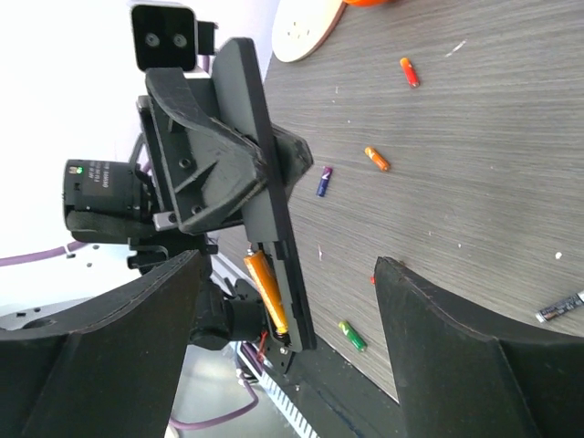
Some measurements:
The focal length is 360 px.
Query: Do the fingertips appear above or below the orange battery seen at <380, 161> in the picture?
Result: below
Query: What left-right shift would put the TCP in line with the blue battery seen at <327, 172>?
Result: 0.049 m right
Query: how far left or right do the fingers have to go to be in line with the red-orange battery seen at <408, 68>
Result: 0.136 m right
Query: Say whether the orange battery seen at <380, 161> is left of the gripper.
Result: no
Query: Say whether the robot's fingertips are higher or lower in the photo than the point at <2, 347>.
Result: higher
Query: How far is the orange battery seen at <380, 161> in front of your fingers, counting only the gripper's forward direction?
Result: approx. 0.245 m
